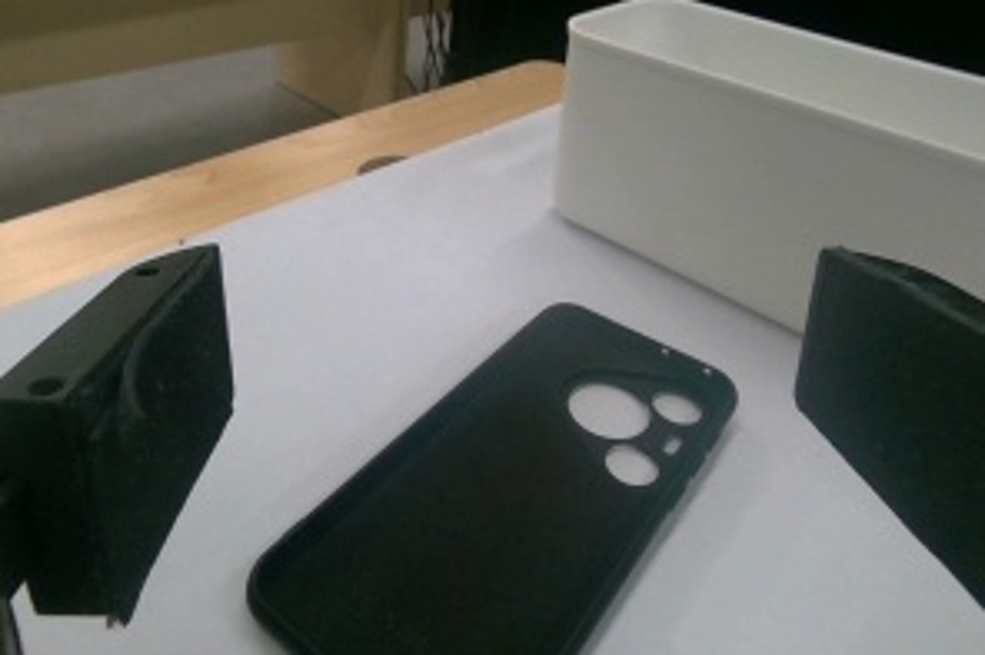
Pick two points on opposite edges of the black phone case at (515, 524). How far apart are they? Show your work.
Real size: about 8.0 cm
Edge pixels: (423, 419), (598, 619)
Apparent size = sqrt((598 - 423)^2 + (619 - 419)^2) = 266 px
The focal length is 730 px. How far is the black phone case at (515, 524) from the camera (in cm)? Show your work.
Distance = focal length * real size / apparent size = 730 * 8.0 / 266 = 22.0 cm
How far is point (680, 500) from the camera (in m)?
0.226
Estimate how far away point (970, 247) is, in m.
0.238
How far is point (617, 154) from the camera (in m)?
0.317
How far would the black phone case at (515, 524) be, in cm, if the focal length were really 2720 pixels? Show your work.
Distance = focal length * real size / apparent size = 2720 * 8.0 / 266 = 81.8 cm
